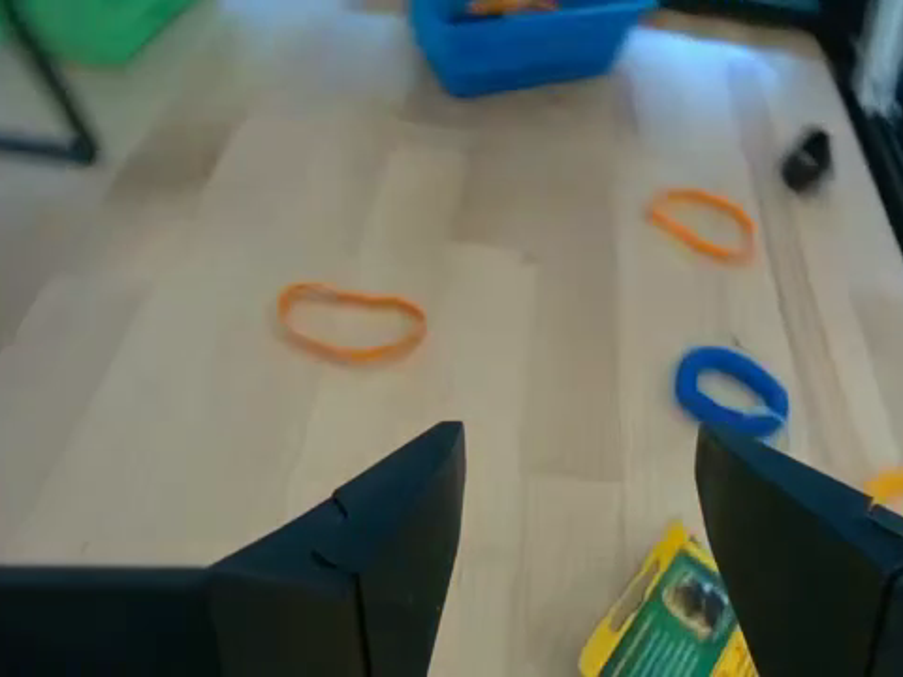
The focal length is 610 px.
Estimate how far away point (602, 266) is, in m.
0.344
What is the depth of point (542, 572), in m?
0.245
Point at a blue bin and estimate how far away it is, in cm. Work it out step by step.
Pixel: (537, 47)
Endpoints: (422, 48), (617, 48)
Apparent size = 617 - 422 = 195 px
Real size ≈ 13.6 cm
Depth = focal length · real size / apparent size = 610 · 13.6 / 195 = 42.5 cm
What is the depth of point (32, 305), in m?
0.283
